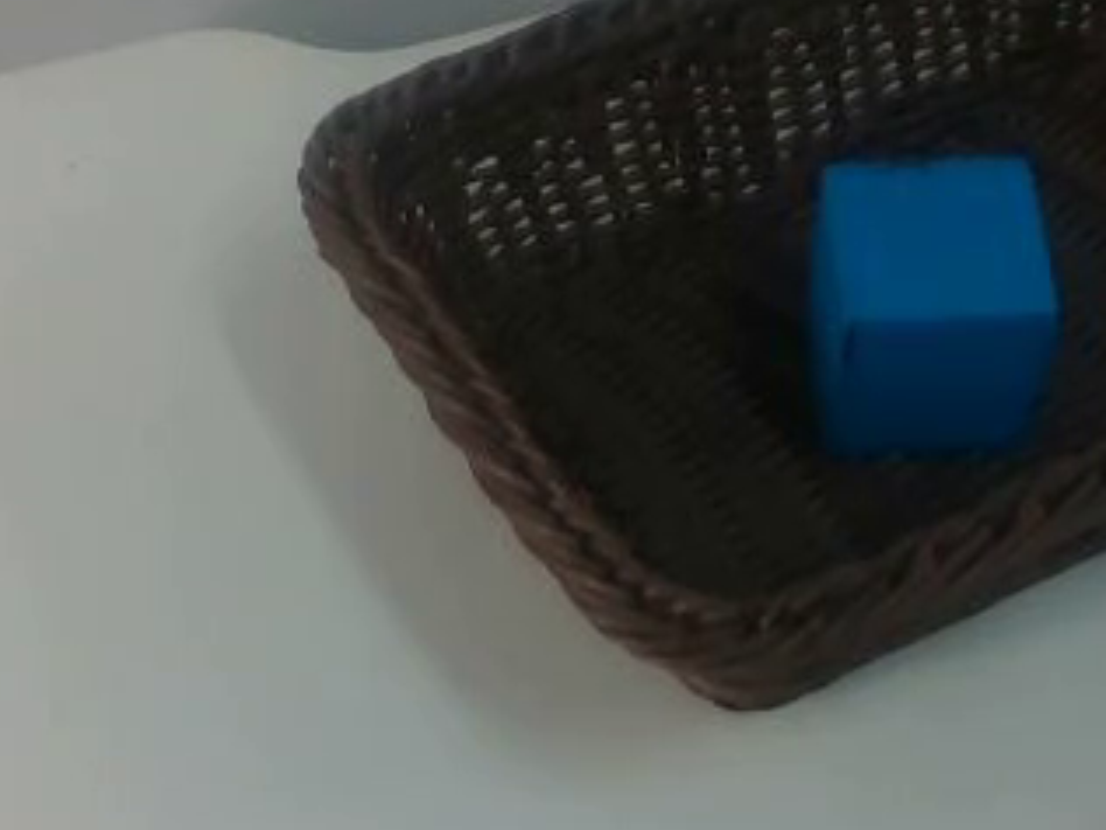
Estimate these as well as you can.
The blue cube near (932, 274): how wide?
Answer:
57 mm
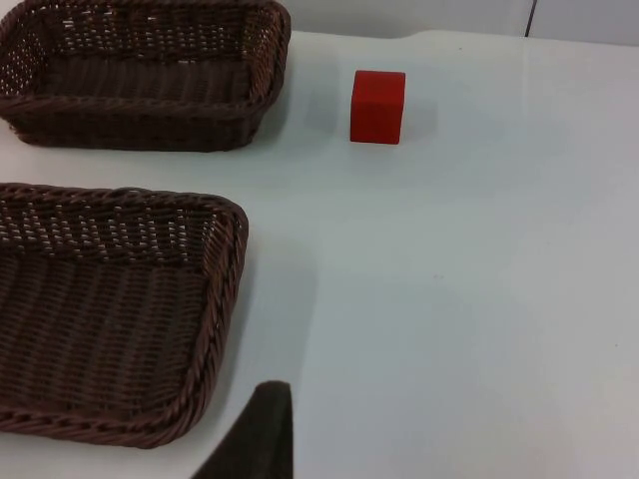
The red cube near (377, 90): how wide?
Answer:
47 mm
